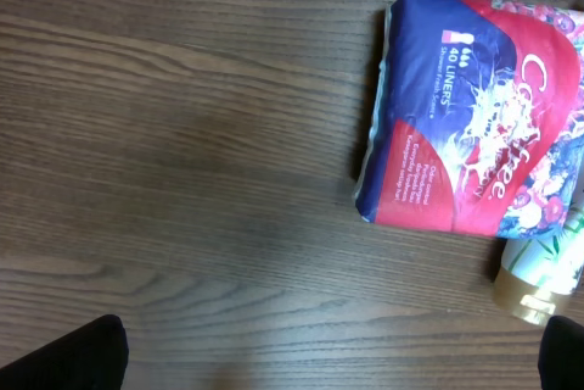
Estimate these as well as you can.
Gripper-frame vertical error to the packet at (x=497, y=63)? up: 1.7 inches
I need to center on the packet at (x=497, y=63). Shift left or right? right
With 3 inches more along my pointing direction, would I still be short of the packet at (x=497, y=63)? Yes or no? yes
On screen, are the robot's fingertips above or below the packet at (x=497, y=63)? below
